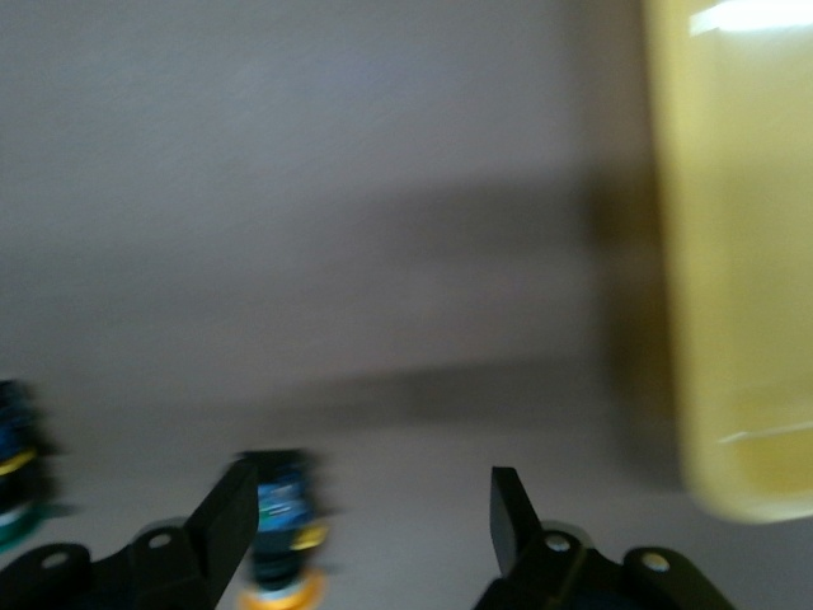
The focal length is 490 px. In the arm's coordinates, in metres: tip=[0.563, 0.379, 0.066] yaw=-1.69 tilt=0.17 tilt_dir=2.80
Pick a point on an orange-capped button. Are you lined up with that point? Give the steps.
Orange-capped button: at (280, 521)
Spot straight below the gripper: (390, 393)
Error right in the picture ≈ -0.049 m
Error up in the picture ≈ -0.050 m
Picture right, in the arm's axes = (cos(yaw), sin(yaw)) = (cos(-1.69), sin(-1.69)) = (-0.119, -0.993)
Picture up, in the arm's axes = (-sin(yaw), cos(yaw)) = (0.993, -0.119)
Move = error right × picture right + error up × picture up = -0.049 × (-0.119, -0.993) + (-0.050) × (0.993, -0.119) = (-0.044, 0.055) m
Target = tip + move = (0.563, 0.379) + (-0.044, 0.055) = (0.519, 0.434) m
Length of the move = √((-0.044)² + 0.055²) = 0.070 m
Lined up (within 0.02 m)? 0.070 ≥ 0.02, so no
